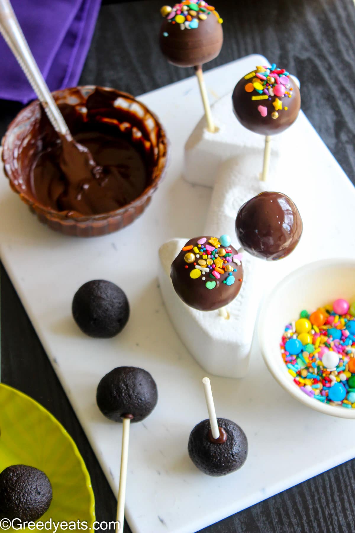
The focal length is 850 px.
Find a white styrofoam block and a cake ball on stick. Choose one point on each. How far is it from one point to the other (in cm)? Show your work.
White styrofoam block: pixel (211, 326), depth: about 49.6 cm
Cake ball on stick: pixel (266, 104), depth: about 47.9 cm
Gap in the image plane: about 13.0 cm
Depth gap = 49.6 - 47.9 = 1.7 cm
Total distance = sqrt(gap in the image plane^2 + depth gap^2) = sqrt(13.0^2 + 1.7^2) = 13.1 cm
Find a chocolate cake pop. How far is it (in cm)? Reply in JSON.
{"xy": [127, 408], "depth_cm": 48.2}
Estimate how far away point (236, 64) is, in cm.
63.3
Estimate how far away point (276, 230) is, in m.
0.45
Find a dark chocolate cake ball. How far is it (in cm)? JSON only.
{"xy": [207, 273], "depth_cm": 44.3}
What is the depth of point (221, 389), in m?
0.52
